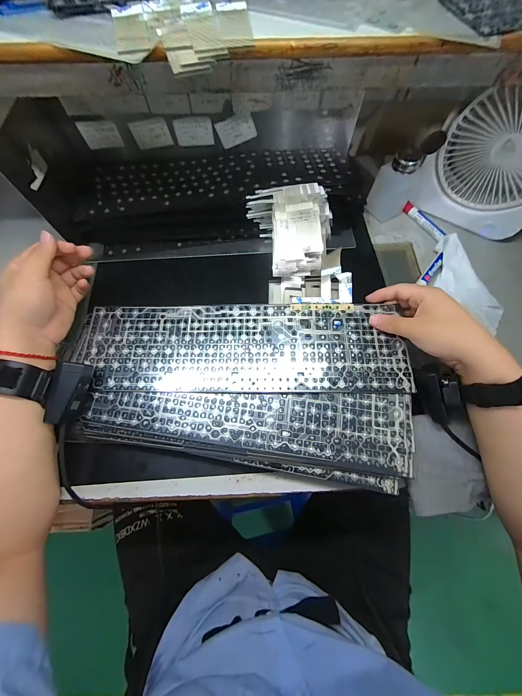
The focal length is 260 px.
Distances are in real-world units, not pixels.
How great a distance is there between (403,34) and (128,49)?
0.233 meters

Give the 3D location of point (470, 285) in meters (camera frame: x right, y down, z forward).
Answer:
(0.337, -0.101, 0.415)

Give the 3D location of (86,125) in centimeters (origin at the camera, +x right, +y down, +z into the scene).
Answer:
(-27.8, -35.4, 40.9)

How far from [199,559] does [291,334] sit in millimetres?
506

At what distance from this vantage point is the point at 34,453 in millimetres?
284

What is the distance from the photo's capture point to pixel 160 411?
1.037 ft

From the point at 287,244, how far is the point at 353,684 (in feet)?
1.669

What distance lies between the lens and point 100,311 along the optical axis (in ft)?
1.196

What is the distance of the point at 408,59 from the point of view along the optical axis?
0.233 metres

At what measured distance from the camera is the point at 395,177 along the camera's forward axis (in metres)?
0.420

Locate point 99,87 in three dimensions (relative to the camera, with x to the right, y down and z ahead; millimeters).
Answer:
(-154, -249, 246)

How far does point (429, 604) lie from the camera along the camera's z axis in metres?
0.998

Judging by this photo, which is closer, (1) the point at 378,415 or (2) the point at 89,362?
(1) the point at 378,415

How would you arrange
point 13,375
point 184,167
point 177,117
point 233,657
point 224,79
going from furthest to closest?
point 184,167
point 177,117
point 233,657
point 13,375
point 224,79

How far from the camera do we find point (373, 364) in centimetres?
32.7

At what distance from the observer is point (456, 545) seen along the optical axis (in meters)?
0.977

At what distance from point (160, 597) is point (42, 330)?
495 millimetres

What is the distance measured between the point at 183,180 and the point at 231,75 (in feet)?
0.703

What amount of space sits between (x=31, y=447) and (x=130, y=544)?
0.365 metres

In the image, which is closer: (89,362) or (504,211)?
(89,362)

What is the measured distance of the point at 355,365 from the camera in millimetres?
325

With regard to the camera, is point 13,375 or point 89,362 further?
point 89,362

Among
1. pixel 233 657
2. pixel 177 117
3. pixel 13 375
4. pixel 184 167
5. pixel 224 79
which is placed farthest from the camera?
pixel 184 167
